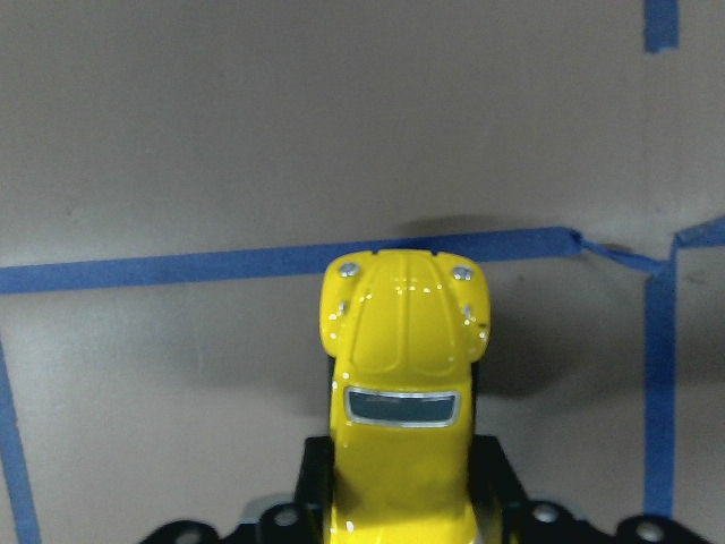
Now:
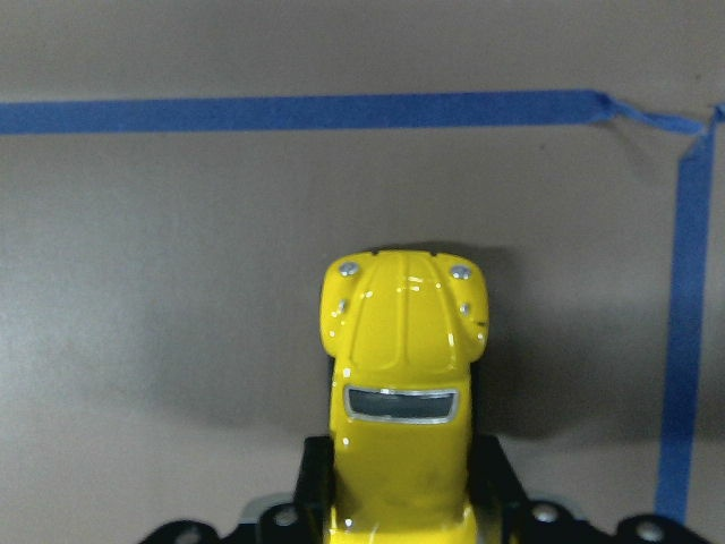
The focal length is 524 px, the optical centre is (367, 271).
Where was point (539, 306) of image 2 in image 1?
[528, 414]
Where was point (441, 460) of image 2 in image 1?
moved
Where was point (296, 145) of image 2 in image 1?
[301, 288]
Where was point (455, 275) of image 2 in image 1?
moved
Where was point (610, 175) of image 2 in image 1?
[583, 299]
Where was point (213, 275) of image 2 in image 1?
[236, 403]
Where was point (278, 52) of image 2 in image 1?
[279, 209]
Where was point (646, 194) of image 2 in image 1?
[617, 314]
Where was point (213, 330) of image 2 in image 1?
[240, 449]
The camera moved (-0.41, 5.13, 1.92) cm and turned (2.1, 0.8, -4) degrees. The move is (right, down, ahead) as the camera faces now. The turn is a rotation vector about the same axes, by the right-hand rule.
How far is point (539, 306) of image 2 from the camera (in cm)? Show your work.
Match in image 1: (528, 414)
Lens distortion: small
With the camera's turn undone = (528, 414) rotated by (-2.1, -0.8, 4) degrees = (511, 445)
Disparity in y = 445 - 306 = 139 px
Pixels from centre = 445 - 271 = 174 px
Depth = (focal length * move down - pixels from centre * move ahead) / disparity = (524 * 5.13 - 174 * 1.92) / 139 = (2688.12 - 334.08) / 139 = 2354.04 / 139 = 16.9 cm
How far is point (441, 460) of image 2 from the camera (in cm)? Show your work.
Match in image 1: it moved, so can't triangulate
Estimated depth: about 13.7 cm
